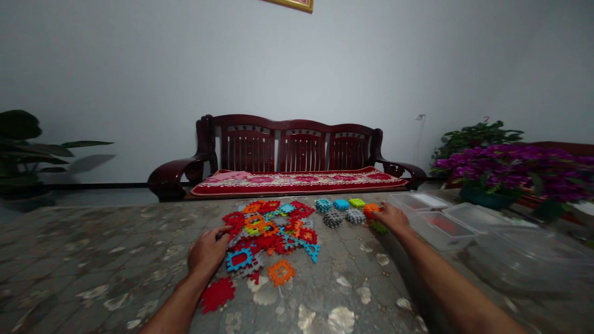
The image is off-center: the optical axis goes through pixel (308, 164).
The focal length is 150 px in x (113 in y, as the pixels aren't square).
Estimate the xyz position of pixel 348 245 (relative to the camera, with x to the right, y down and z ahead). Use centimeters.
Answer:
(11.5, 30.8, 41.8)

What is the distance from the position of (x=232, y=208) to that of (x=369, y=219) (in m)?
0.51

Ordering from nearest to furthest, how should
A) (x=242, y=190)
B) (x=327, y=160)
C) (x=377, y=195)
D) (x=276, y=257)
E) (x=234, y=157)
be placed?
1. (x=276, y=257)
2. (x=377, y=195)
3. (x=242, y=190)
4. (x=234, y=157)
5. (x=327, y=160)

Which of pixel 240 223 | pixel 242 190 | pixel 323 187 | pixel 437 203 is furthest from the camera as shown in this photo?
pixel 323 187

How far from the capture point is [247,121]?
1276mm

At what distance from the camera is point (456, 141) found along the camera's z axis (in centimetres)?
186.0

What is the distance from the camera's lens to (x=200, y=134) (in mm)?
1179

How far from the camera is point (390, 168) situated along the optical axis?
1.45 meters

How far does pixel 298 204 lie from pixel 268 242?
21.4 centimetres

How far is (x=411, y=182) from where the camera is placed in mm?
1178

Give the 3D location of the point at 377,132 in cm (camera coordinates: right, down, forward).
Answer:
(74.9, -47.2, 159.1)

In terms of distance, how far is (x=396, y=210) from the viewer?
44.9 centimetres

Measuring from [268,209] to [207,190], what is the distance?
0.59 m

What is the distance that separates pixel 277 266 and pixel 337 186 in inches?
30.52

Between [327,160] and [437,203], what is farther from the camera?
[327,160]

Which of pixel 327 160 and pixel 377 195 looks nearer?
pixel 377 195

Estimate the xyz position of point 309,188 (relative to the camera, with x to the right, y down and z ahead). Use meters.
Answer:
(0.008, 0.211, 0.989)

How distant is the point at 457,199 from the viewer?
79.5 centimetres

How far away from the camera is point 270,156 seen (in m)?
1.36

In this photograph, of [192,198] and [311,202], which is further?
[192,198]

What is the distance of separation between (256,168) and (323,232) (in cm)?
103.6

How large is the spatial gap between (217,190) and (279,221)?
2.111 ft

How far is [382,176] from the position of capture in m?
1.45
